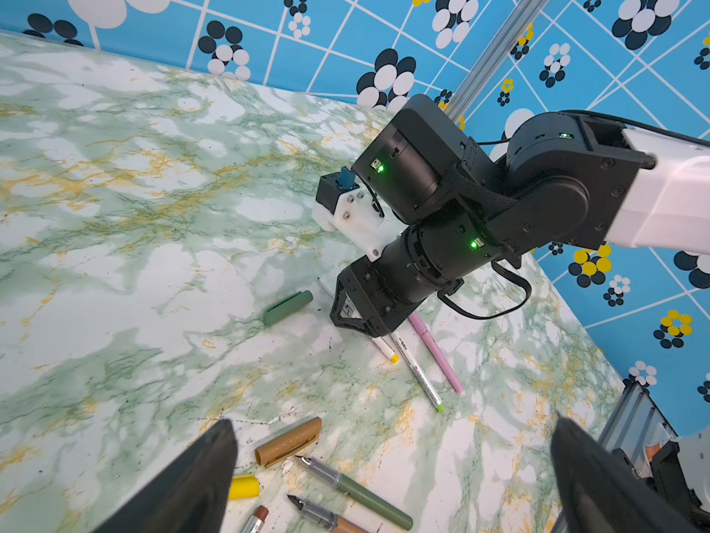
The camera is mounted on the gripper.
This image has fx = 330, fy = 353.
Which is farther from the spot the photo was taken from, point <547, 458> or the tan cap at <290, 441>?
Point <547, 458> is deeper.
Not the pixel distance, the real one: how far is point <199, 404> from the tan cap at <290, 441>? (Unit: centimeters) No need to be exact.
Approximately 8 centimeters.
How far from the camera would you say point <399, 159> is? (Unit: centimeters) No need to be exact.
It's 22 centimeters away.
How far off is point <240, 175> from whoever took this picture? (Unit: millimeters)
440 millimeters or so.
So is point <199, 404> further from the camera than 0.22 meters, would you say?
yes
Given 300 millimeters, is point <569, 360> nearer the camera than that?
no
